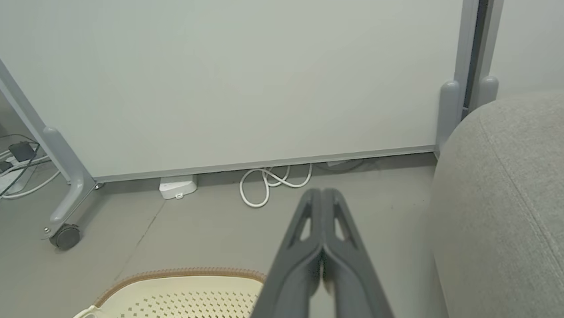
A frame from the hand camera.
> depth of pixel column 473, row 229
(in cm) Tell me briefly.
Roughly 30.9 centimeters from the viewpoint.
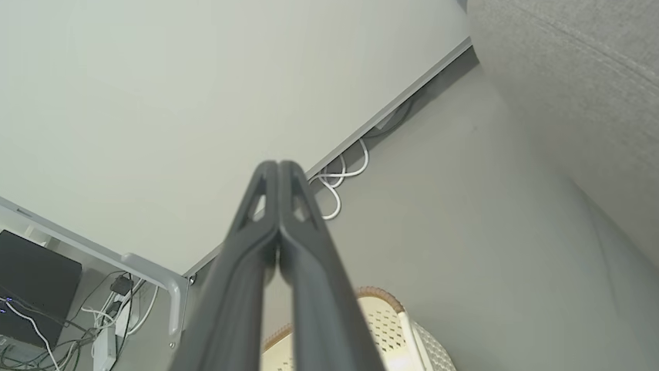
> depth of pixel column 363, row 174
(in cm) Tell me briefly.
Roughly 86.3 centimeters from the viewpoint.
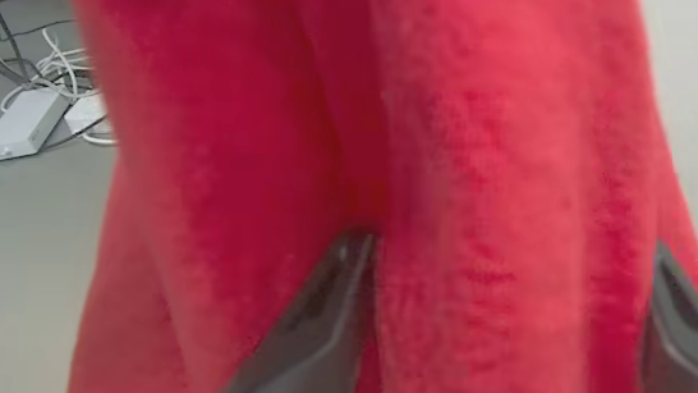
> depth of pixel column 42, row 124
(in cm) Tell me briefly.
Roughly 131.2 centimeters from the viewpoint.
